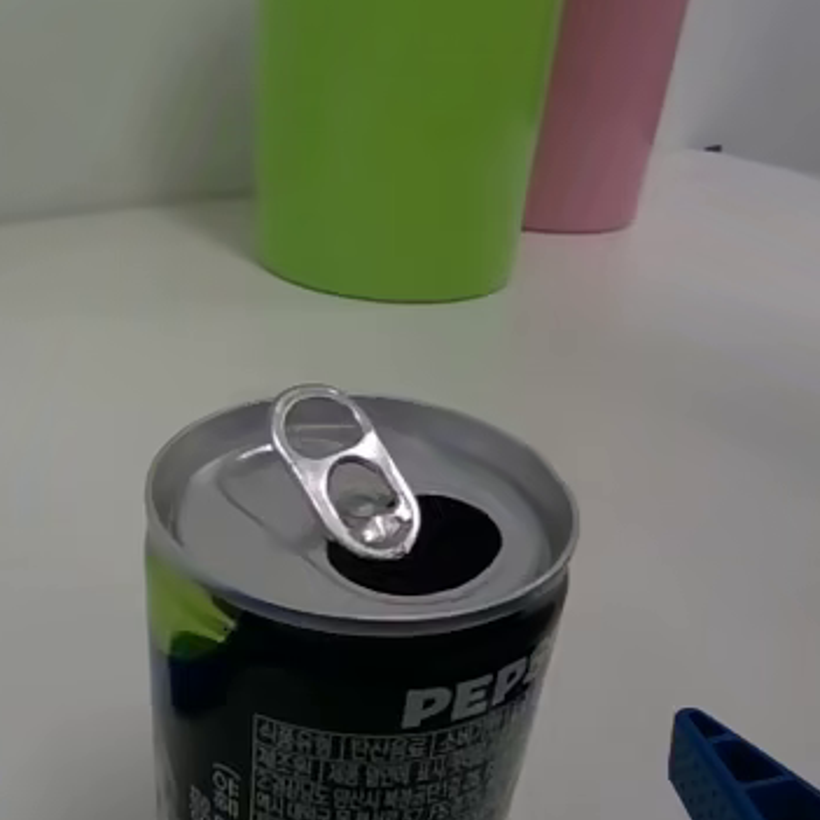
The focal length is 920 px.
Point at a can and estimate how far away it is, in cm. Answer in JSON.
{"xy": [360, 762], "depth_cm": 10.1}
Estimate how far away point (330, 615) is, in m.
0.092
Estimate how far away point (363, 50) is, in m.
0.425
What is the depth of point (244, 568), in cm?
10.3
